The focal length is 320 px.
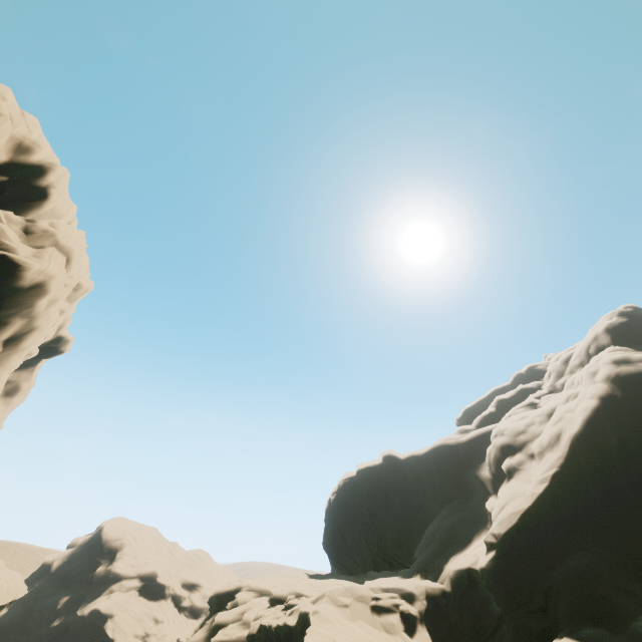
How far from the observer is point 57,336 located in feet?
120

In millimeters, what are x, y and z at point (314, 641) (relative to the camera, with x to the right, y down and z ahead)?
(-279, 13736, 13758)

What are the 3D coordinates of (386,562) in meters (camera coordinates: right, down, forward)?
(7.13, 26.16, 34.81)

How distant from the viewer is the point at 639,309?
34.8 meters

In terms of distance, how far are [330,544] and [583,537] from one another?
31.9m

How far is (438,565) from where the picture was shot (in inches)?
912

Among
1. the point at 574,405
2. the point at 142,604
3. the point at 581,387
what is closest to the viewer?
the point at 574,405

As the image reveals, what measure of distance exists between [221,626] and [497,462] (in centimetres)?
2471

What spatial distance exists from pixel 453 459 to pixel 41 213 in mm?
44501

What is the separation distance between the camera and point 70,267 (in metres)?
26.3

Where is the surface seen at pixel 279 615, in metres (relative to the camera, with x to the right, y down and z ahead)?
(-2.48, 17.56, 19.14)

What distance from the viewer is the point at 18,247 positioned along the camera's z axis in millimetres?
21031

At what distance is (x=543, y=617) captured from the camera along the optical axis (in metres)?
15.5

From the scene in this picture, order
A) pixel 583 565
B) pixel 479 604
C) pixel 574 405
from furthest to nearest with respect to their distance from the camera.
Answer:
pixel 574 405
pixel 479 604
pixel 583 565

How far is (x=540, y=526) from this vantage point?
18.7 m

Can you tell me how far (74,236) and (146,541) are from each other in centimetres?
8369

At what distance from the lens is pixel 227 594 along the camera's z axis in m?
28.1

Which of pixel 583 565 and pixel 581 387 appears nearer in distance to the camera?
pixel 583 565

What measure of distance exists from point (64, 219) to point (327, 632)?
35.7 meters

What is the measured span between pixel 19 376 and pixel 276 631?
130 feet

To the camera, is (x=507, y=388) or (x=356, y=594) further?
(x=507, y=388)

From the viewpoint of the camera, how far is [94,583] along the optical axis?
66.1 meters

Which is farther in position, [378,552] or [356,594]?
[378,552]
